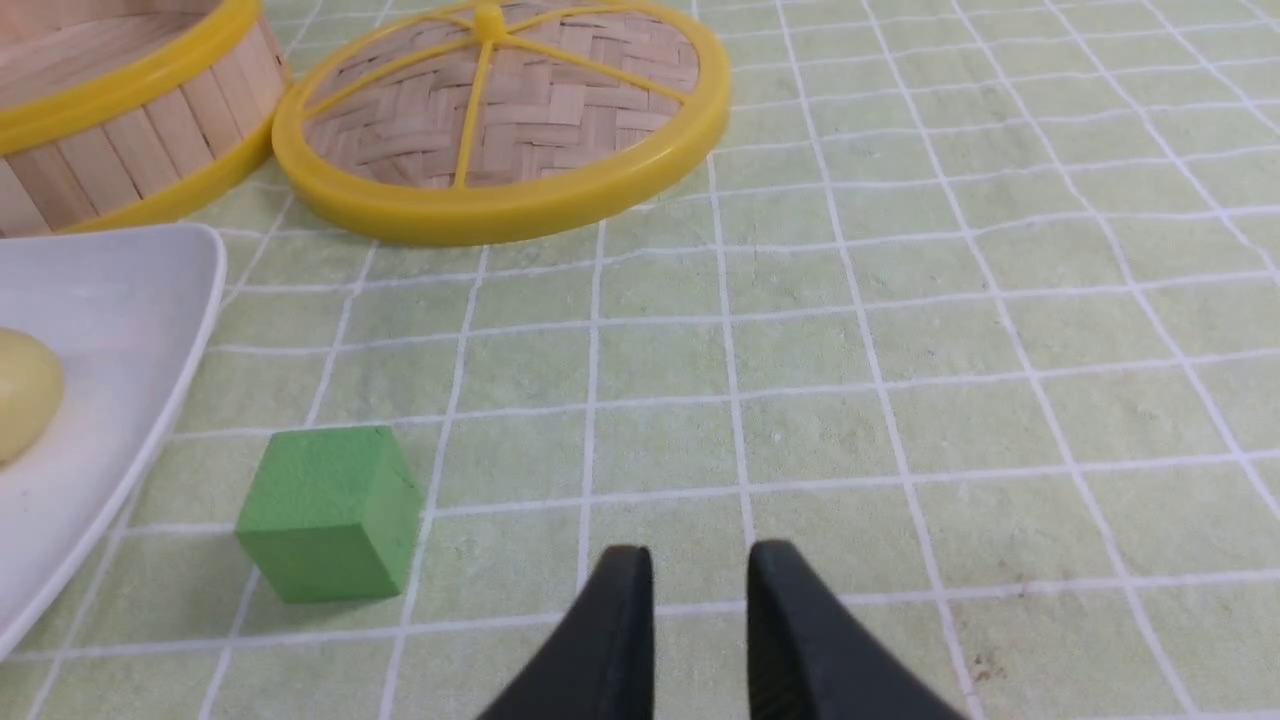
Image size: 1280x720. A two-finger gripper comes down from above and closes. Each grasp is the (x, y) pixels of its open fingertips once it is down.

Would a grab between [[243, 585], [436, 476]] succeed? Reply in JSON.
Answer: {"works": true}

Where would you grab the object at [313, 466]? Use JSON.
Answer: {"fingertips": [[232, 545], [463, 531]]}

